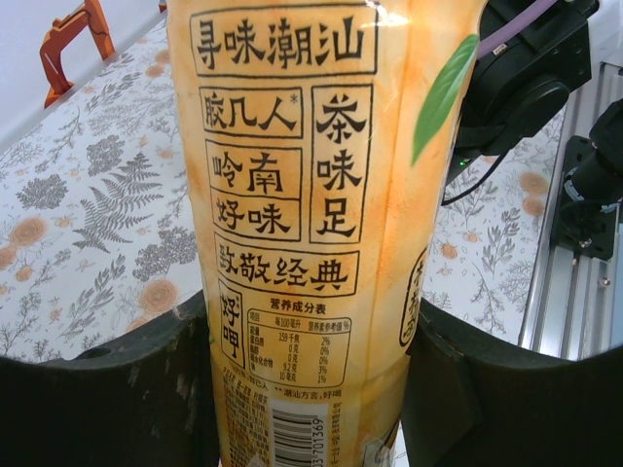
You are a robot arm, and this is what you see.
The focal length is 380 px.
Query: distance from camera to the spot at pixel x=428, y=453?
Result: It's 9.2 cm away.
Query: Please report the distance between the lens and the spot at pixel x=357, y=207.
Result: 6.4 cm or so.
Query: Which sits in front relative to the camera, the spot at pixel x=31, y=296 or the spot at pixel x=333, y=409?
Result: The spot at pixel x=333, y=409 is closer to the camera.
